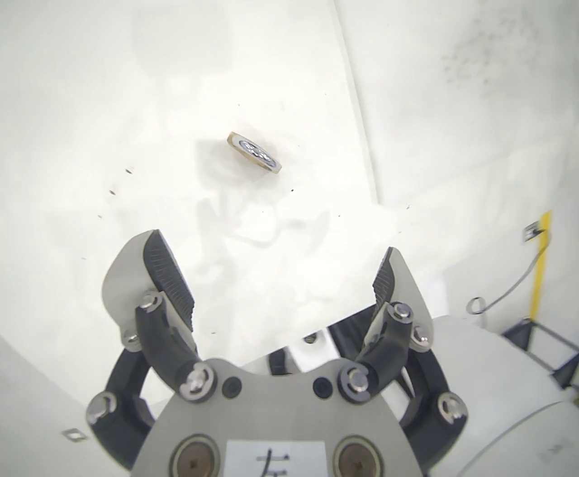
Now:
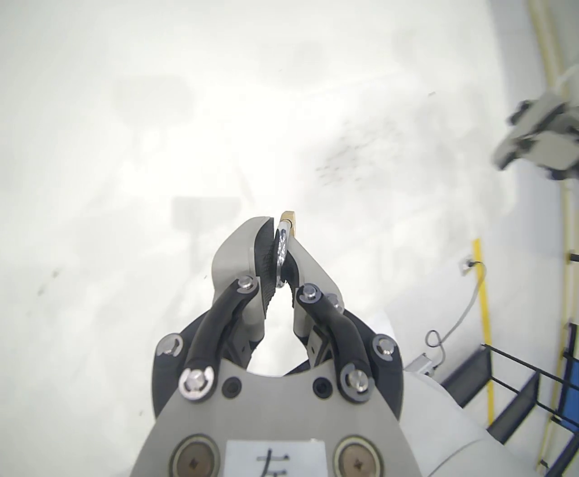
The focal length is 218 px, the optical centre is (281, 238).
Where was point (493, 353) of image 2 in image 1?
[535, 329]
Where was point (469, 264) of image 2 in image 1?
[534, 233]
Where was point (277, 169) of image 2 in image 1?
[393, 51]
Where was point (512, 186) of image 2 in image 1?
out of view
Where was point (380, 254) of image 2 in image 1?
[490, 186]
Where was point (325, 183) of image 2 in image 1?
[448, 80]
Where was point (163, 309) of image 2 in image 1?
[242, 223]
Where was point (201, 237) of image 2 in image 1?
[291, 137]
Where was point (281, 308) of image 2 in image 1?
[367, 237]
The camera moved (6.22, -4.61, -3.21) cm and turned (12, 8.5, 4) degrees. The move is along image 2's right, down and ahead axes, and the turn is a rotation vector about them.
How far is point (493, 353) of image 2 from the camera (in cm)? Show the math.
Same point in image 1: (535, 329)
Lens distortion: too large to triangulate
Depth by eye ≈ 171.2 cm
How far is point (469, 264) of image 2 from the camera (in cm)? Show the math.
Same point in image 1: (534, 233)
Lens distortion: too large to triangulate
Depth by eye ≈ 151.8 cm
